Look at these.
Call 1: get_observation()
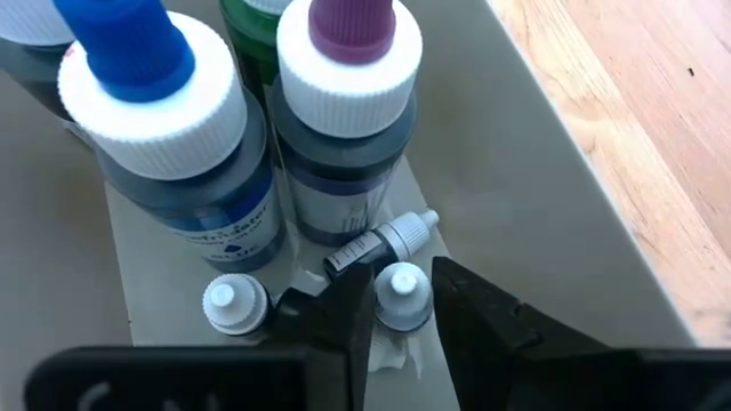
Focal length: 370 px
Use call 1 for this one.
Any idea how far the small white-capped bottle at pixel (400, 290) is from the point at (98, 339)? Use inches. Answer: 4.4 in
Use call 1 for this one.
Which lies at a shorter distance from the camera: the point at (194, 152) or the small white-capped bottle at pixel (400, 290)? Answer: The point at (194, 152)
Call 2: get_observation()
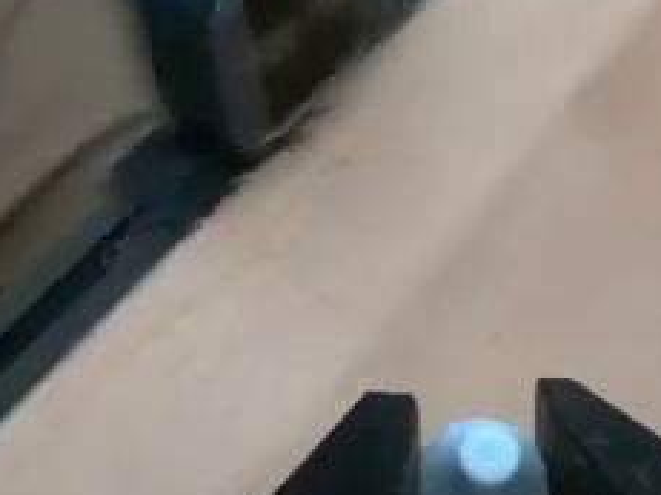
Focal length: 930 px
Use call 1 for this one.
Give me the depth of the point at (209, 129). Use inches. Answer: 2.4 in
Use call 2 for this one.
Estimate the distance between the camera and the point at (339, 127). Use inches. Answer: 8.3 in
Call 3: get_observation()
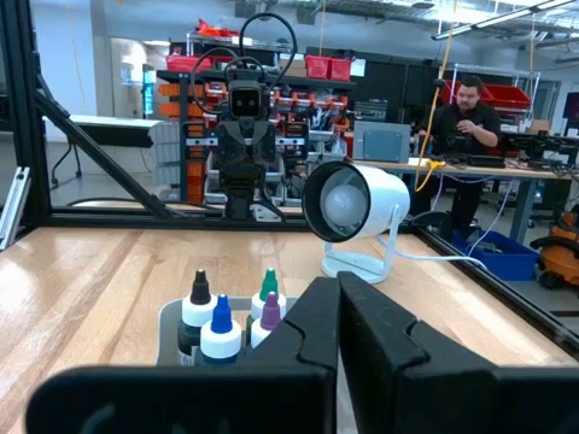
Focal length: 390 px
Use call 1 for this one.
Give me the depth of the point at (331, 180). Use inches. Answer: 3.4 in
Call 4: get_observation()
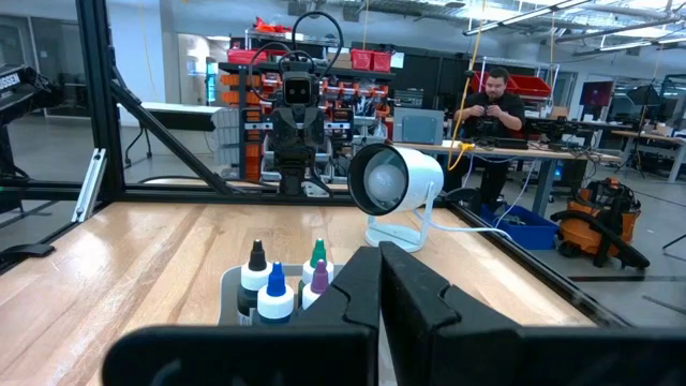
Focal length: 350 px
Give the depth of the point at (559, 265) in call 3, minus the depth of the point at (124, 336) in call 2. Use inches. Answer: 89.8 in
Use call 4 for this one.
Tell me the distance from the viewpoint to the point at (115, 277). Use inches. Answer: 17.3 in
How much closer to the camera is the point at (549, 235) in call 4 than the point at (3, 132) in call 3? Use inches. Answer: 65.7 in
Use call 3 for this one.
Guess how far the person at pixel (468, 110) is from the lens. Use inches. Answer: 103.0 in
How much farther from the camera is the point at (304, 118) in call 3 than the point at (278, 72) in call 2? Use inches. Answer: 81.8 in
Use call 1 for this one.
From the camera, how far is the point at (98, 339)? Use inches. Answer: 5.1 in
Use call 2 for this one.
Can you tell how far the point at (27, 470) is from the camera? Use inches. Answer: 6.7 in
